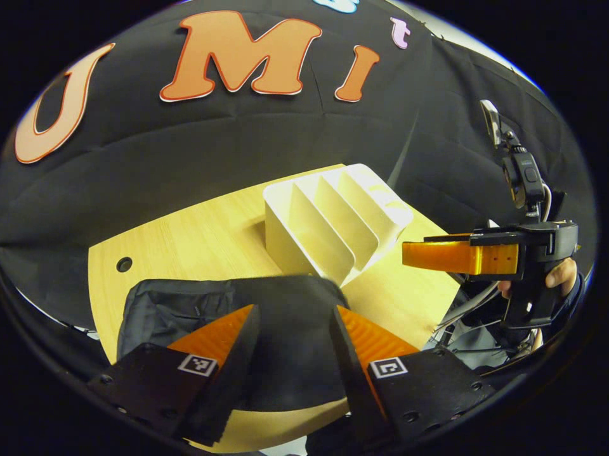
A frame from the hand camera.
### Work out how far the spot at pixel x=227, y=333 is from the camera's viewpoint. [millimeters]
It's 88mm away.

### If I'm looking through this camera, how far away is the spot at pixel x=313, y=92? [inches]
18.7in from the camera.

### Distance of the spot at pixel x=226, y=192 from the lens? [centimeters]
I'd estimate 64.2cm.

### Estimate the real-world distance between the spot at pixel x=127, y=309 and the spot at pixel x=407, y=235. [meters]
Roughly 0.787m.

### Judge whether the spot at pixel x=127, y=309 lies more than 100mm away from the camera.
Yes

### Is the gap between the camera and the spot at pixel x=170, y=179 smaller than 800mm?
Yes

